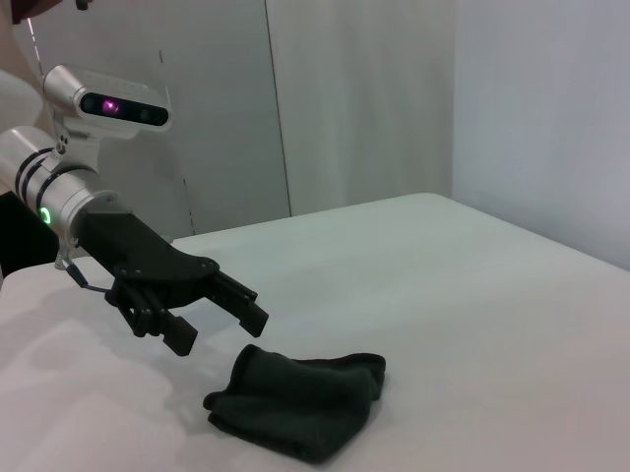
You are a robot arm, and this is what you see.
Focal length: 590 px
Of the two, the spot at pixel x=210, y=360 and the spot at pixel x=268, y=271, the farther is the spot at pixel x=268, y=271.
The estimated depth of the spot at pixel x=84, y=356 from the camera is 51.8 centimetres.
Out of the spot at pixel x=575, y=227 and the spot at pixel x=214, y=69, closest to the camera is the spot at pixel x=575, y=227.
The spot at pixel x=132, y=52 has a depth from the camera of 162.3 centimetres.
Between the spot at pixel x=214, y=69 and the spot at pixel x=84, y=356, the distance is 131.5 centimetres.
